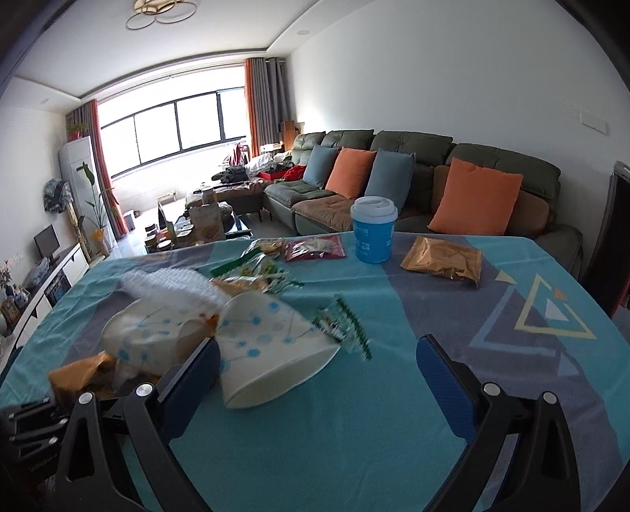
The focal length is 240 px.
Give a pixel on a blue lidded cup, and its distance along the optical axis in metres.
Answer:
[372,230], 0.285 metres

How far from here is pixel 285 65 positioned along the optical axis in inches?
111.88

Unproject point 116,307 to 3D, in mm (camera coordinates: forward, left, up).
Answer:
(252, 285, -49)

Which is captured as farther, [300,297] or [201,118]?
[201,118]

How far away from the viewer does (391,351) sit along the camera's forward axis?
187mm

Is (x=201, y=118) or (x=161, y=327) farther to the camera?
(x=201, y=118)

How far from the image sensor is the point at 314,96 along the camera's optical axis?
2.567 meters

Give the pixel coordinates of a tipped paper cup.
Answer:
(267, 346)

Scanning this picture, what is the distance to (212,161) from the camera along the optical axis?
4.309 m

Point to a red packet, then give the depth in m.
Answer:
(313, 249), 0.340 m

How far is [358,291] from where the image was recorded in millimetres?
259

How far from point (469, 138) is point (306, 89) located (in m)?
2.541

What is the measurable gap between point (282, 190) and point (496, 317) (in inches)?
78.03

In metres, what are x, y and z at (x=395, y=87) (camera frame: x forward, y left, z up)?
(1.493, -0.651, 1.545)

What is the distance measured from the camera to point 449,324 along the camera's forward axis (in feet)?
0.667

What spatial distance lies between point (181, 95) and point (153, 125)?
2.677 feet

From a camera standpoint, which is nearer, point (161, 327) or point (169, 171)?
point (161, 327)

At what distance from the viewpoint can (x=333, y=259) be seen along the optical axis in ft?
1.058

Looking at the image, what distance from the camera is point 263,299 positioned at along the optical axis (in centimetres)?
19.2

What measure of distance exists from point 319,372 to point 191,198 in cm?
260.9
